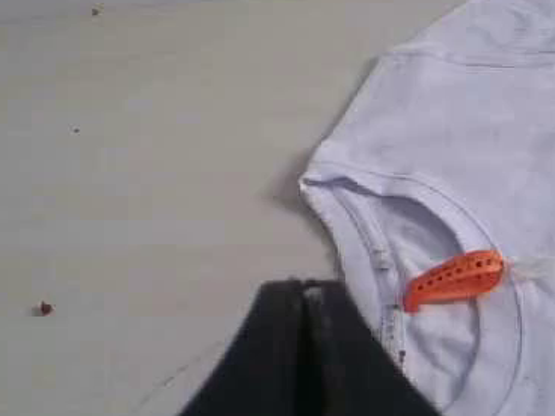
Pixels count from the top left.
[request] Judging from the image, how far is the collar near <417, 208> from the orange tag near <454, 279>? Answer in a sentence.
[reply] They're about 7 cm apart.
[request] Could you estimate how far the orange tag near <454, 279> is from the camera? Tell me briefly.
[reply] Approximately 35 cm.
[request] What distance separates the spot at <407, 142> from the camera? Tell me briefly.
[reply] Around 46 cm.
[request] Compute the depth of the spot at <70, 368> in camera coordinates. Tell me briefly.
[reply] Depth: 36 cm.
